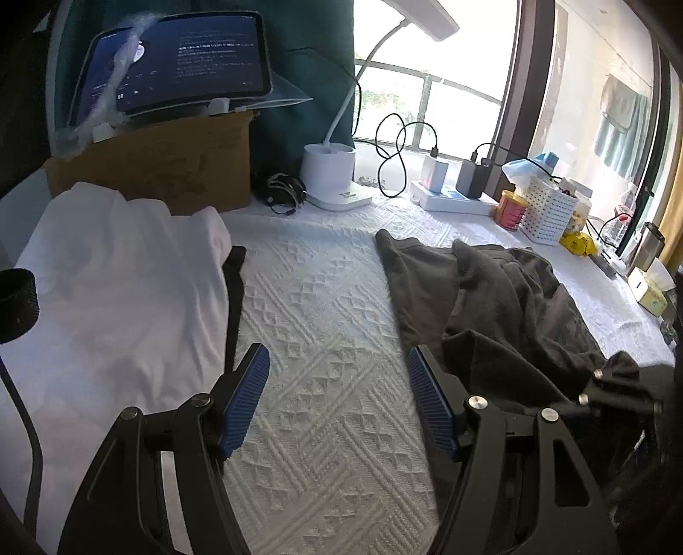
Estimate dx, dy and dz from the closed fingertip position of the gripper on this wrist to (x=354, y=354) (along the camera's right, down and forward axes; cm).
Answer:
(1.1, 1.9, 6.0)

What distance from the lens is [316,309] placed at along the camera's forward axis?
0.714 feet

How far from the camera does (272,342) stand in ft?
0.612

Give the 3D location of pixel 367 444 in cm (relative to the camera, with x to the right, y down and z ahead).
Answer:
(1.7, 10.0, 14.1)

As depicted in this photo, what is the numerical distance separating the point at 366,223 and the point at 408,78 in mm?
1783

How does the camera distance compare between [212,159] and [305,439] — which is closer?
[305,439]

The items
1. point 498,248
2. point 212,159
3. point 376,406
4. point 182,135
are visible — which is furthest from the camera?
point 498,248

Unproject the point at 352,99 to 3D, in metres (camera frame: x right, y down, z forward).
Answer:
(0.018, -0.262, 0.311)

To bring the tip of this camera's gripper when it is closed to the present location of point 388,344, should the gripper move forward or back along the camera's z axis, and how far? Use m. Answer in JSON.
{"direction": "forward", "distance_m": 0.071}

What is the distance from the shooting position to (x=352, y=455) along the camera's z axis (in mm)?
134

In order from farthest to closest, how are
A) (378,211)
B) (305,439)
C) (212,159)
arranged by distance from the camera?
(378,211), (212,159), (305,439)

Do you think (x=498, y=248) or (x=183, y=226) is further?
(x=498, y=248)

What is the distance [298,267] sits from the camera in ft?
0.831

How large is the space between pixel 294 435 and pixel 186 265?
0.153 metres

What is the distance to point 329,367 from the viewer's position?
0.180m

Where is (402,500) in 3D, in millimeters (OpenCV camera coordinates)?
(37, 129, 113)

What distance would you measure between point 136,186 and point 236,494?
0.972ft

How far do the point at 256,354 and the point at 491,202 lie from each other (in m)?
0.500

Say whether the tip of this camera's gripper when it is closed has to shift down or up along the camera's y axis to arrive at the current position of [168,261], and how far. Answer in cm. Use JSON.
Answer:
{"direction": "up", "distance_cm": 5.2}

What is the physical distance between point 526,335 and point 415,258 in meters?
0.146

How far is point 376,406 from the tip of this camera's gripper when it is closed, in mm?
62

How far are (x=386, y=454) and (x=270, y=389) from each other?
0.086 m

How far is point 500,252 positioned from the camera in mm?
290

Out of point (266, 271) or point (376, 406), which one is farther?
point (266, 271)

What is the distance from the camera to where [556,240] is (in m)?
0.393

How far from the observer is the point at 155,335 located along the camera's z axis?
5.62 inches

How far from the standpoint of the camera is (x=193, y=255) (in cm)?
19.5
